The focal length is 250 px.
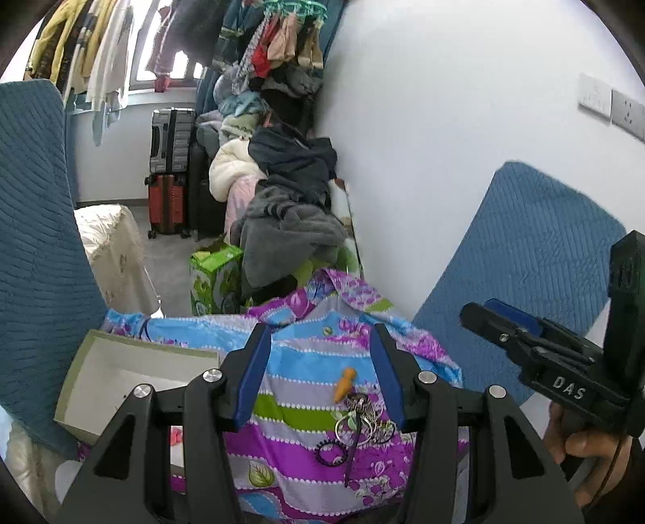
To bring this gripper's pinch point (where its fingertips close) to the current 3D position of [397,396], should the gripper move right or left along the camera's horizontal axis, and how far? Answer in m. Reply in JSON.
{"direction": "right", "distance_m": 0.027}

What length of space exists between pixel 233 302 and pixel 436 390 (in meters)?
0.971

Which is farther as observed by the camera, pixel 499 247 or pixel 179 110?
pixel 179 110

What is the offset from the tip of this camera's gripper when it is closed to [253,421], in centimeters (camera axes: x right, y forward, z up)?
(-9.9, 18.5, -20.1)

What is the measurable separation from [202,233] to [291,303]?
3.432 ft

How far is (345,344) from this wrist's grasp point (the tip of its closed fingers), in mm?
429

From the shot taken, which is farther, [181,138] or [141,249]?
[181,138]

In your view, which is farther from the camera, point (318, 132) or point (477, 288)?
point (318, 132)

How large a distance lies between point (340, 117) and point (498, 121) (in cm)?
88.9

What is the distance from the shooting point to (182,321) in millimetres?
464

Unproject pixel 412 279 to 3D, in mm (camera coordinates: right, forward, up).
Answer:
(283, 713, -42)

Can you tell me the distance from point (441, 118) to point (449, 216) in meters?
0.296

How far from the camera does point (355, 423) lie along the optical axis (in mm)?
364

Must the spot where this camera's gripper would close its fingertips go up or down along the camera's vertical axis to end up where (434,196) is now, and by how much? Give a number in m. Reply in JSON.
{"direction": "up", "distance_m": 0.231}

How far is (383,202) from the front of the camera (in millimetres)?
838

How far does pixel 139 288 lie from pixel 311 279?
23.90 inches

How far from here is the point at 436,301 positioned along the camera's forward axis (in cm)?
53.3

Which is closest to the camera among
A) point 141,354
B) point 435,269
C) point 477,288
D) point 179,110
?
point 141,354

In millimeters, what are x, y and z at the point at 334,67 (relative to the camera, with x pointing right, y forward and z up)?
(94, 1135, 1189)

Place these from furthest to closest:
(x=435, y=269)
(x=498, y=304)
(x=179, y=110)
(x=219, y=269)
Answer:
(x=179, y=110), (x=219, y=269), (x=435, y=269), (x=498, y=304)

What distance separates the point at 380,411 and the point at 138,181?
2.330 metres

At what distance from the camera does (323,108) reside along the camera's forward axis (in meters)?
1.267

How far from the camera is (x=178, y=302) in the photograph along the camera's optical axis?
1.053 m

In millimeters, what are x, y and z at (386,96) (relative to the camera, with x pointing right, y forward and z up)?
(261, 769, 657)

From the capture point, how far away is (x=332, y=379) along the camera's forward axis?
449 mm

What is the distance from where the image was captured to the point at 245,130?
1.146 metres

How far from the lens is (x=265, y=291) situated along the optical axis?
83.4 centimetres
